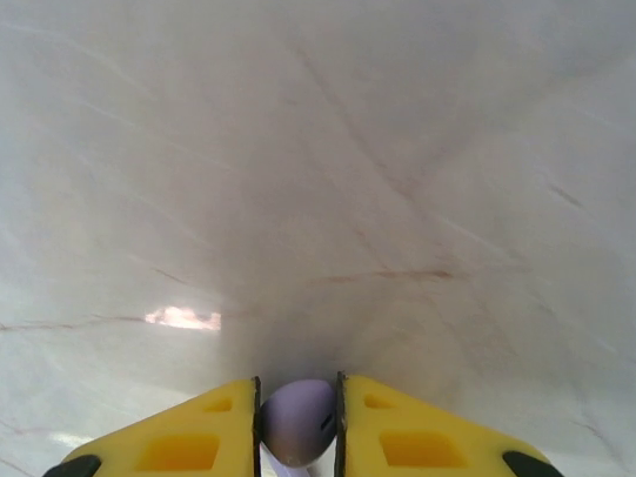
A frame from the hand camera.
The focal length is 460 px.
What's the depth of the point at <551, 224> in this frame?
Close to 0.079 m.
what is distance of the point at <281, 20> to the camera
The depth is 0.073 m.
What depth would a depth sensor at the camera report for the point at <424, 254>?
That's 0.083 m.
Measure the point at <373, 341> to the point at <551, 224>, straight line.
Approximately 0.038 m.
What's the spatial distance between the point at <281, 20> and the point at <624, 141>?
That's roughly 0.057 m.
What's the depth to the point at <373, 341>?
It's roughly 0.090 m from the lens.
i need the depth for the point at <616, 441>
Maybe 0.091 m.
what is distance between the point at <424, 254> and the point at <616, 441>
Looks like 0.052 m.
